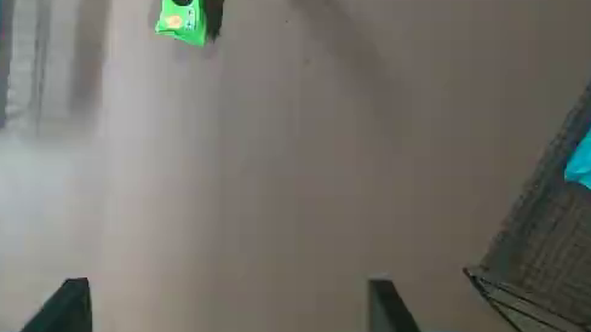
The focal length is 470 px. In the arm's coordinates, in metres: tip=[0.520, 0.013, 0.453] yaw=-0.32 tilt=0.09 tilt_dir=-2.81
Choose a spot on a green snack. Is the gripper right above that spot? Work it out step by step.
Green snack: at (182, 17)
Where the gripper would land: (277, 103)
Offset right in the picture ~ -0.110 m
Offset up in the picture ~ 0.107 m
Picture right, in the arm's axes = (cos(yaw), sin(yaw)) = (cos(-0.32), sin(-0.32)) = (0.949, -0.315)
Picture up, in the arm's axes = (-sin(yaw), cos(yaw)) = (0.315, 0.949)
Move = offset right * picture right + offset up * picture up = -0.110 * (0.949, -0.315) + 0.107 * (0.315, 0.949) = (-0.071, 0.136) m
Target = tip + move = (0.520, 0.013) + (-0.071, 0.136) = (0.449, 0.149) m
Distance to move = sqrt((-0.071)**2 + 0.136**2) = 0.153 m
Lined up (within 0.02 m)? 0.153 >= 0.02, so no
